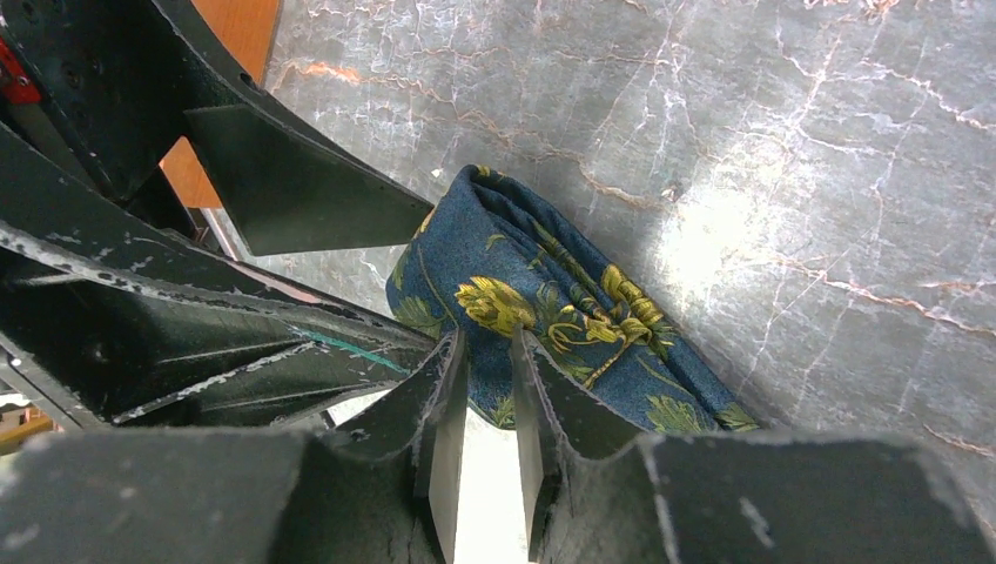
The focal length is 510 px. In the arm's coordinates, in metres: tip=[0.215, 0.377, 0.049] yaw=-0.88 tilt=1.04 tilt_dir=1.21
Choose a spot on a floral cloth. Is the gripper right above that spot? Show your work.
Floral cloth: pixel (499, 269)
Going straight down, the gripper lands at: (490, 340)
Offset right in the image: about 0.006 m
Offset up in the image: about 0.021 m
Image right, in the arm's axes = (cos(yaw), sin(yaw)) = (cos(-0.88), sin(-0.88)) = (0.637, -0.771)
Image up, in the arm's axes = (-sin(yaw), cos(yaw)) = (0.771, 0.637)
Move = offset right * image right + offset up * image up = 0.006 * (0.637, -0.771) + 0.021 * (0.771, 0.637) = (0.020, 0.009) m
New position = tip + move = (0.215, 0.377) + (0.020, 0.009) = (0.235, 0.386) m
Distance to move = sqrt(0.020^2 + 0.009^2) = 0.022 m
Lined up (within 0.02 m)? 0.022 >= 0.02, so no
